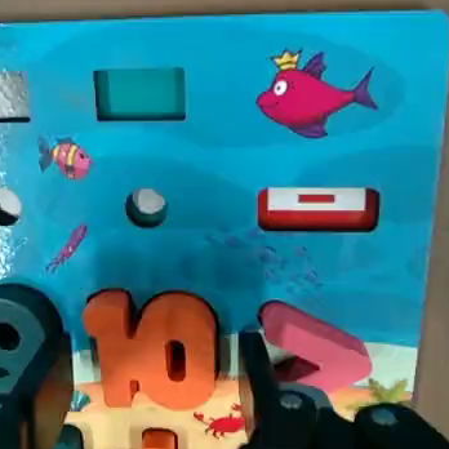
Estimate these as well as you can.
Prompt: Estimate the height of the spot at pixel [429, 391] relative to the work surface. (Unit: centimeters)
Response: 0.0 centimeters.

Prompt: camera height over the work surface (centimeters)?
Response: 14.1 centimeters.

